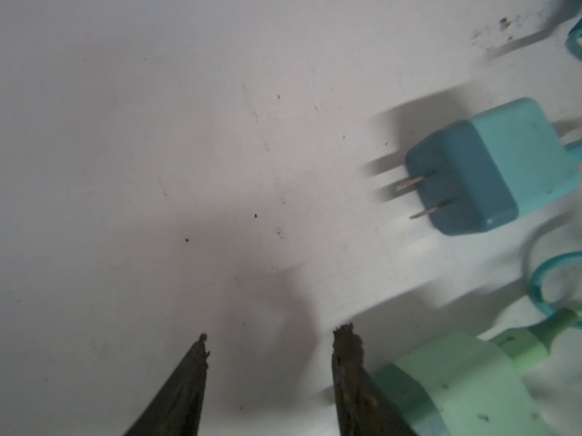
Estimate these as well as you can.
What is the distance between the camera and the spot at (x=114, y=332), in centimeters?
About 10.1 cm from the camera.
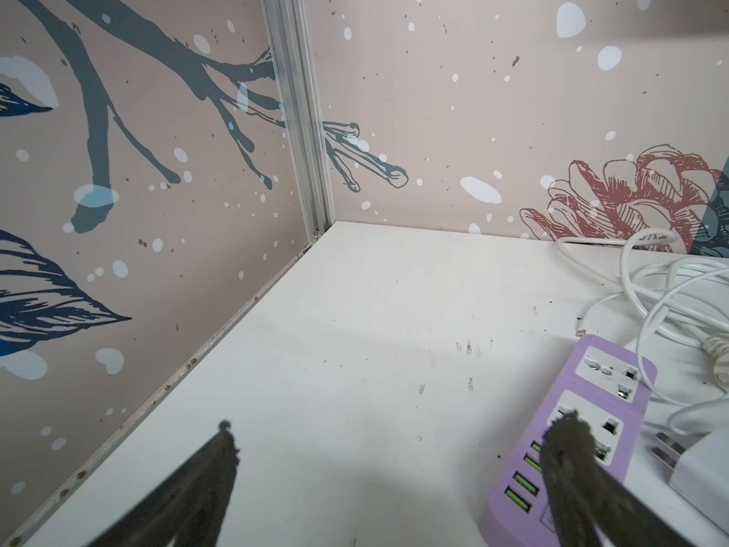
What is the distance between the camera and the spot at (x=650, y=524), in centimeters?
About 5.7 cm from the camera.
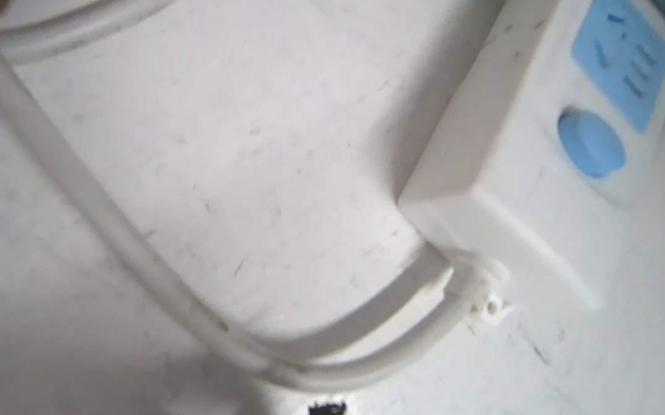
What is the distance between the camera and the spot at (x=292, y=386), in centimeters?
About 10.5 cm from the camera.
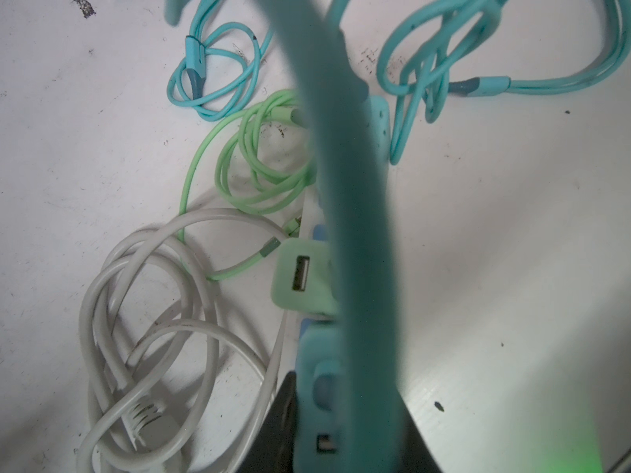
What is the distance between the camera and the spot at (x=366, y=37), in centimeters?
About 18.7 cm from the camera.
